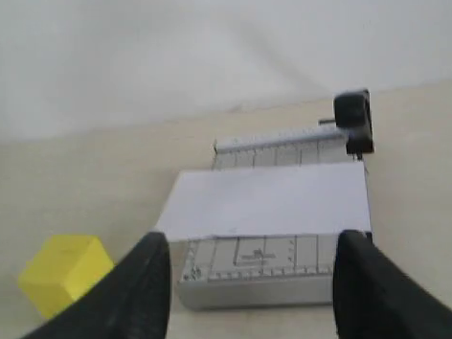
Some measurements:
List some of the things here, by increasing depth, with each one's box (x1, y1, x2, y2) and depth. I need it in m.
yellow cube: [18, 235, 114, 318], 0.471 m
white paper sheet: [155, 161, 371, 240], 0.489 m

